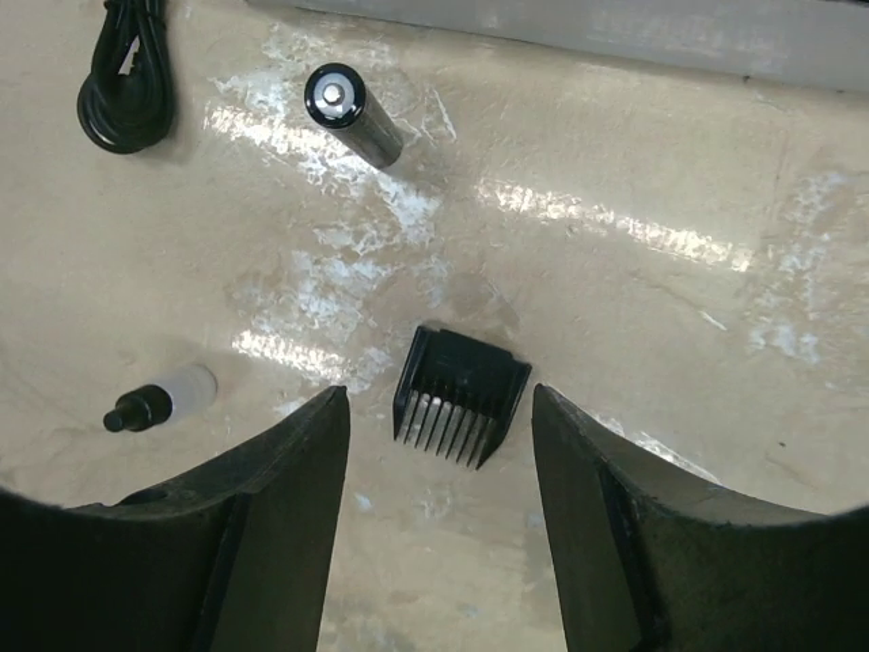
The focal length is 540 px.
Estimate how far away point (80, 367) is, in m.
0.244
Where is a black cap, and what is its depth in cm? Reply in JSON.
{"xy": [143, 408], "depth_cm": 19.7}
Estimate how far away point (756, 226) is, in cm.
20.7
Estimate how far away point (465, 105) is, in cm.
21.1
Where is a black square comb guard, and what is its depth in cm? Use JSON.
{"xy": [463, 383], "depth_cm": 21.4}
